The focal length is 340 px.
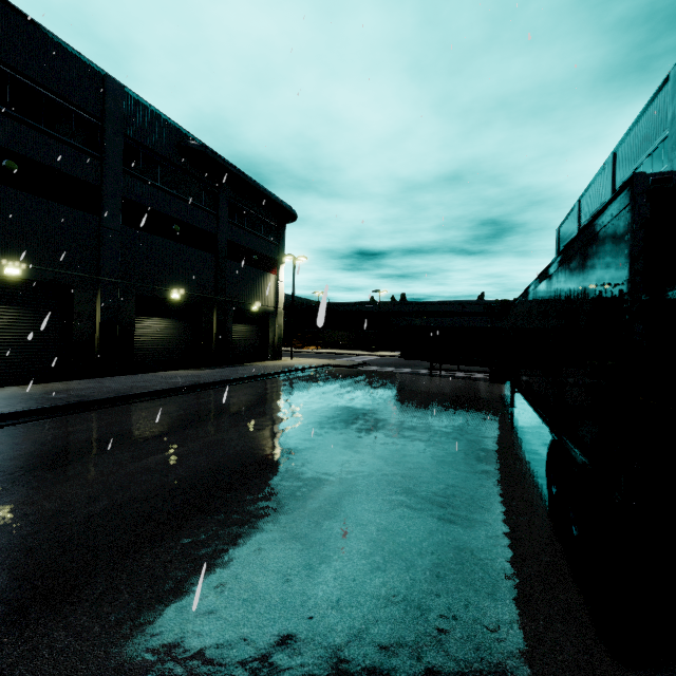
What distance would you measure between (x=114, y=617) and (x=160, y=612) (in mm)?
385

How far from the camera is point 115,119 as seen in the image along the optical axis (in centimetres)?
1700

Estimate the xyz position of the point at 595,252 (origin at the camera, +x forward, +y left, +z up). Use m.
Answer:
(3.72, -2.83, 0.94)

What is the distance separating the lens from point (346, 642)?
115 inches

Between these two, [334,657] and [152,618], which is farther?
[152,618]

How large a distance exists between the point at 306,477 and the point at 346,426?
12.6 ft

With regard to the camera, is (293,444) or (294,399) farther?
(294,399)

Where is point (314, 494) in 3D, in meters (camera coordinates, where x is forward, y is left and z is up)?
(5.61, 0.39, -2.60)

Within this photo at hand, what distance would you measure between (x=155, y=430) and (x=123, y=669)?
7124mm

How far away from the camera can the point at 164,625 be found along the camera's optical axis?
3.03 m

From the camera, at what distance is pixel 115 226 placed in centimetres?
1716

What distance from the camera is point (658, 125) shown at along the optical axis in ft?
55.0

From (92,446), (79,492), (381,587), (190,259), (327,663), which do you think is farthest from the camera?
(190,259)

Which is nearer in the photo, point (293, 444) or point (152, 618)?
point (152, 618)

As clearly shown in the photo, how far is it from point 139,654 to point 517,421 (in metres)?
11.3

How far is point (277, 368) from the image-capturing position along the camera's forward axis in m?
24.3

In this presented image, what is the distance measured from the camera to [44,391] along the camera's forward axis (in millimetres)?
12672

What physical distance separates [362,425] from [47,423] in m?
8.87

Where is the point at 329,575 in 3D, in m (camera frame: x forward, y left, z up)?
(3.73, 0.10, -2.62)

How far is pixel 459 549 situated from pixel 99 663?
3766mm

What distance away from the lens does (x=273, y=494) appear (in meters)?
5.57

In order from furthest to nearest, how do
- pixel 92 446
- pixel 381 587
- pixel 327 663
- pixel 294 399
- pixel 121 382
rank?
pixel 121 382 > pixel 294 399 > pixel 92 446 > pixel 381 587 > pixel 327 663

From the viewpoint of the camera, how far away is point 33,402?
10.6m
